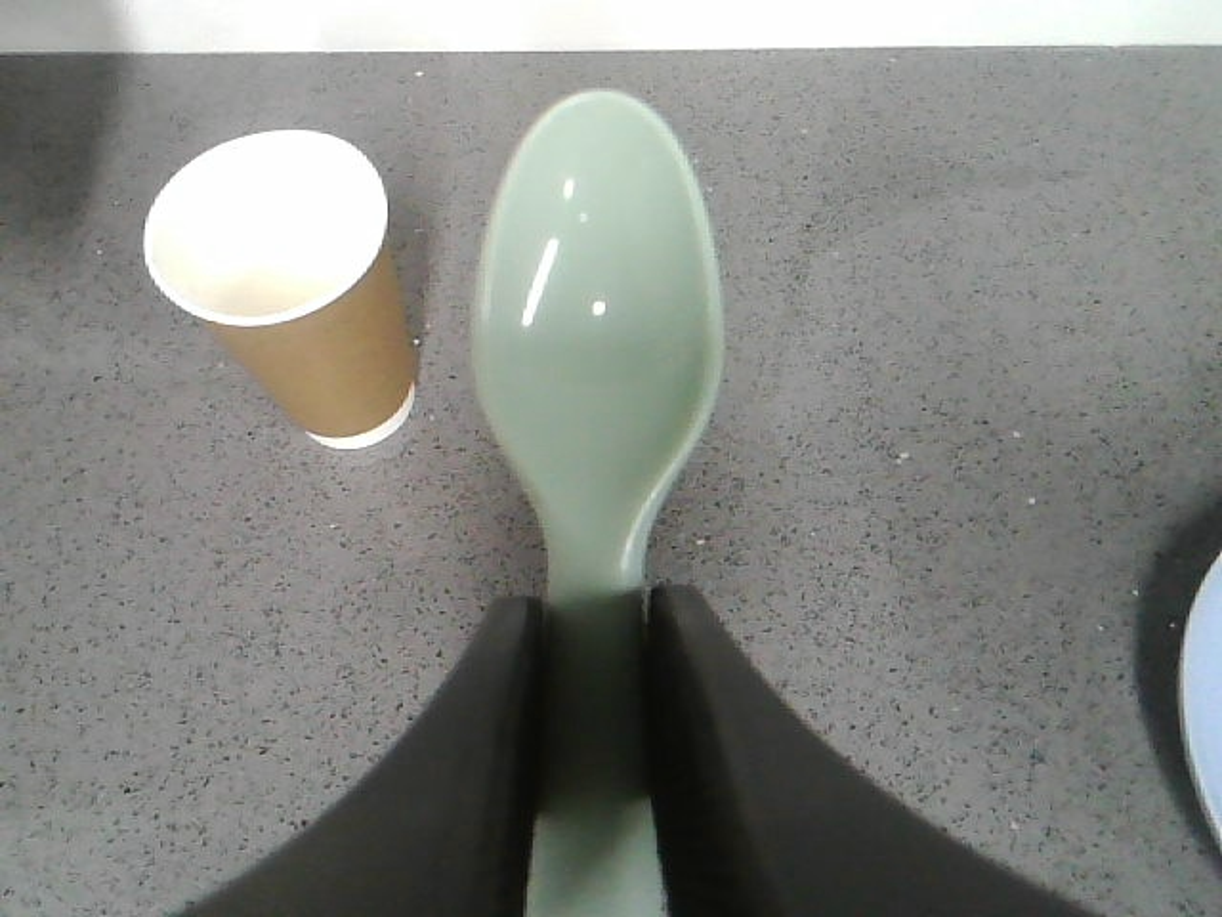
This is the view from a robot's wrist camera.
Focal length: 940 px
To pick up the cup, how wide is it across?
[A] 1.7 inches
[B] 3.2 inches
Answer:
B
